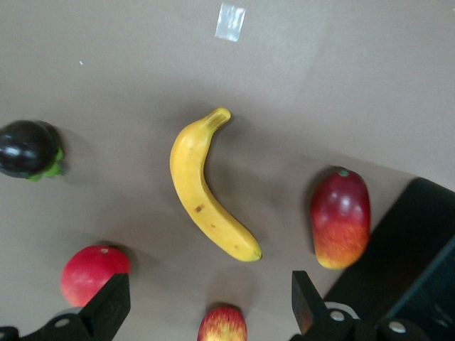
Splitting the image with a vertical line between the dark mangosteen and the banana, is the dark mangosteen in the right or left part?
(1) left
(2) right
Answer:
1
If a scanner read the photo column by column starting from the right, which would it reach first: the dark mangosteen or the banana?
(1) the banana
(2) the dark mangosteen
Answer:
1
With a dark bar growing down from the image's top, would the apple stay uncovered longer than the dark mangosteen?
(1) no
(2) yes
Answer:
2
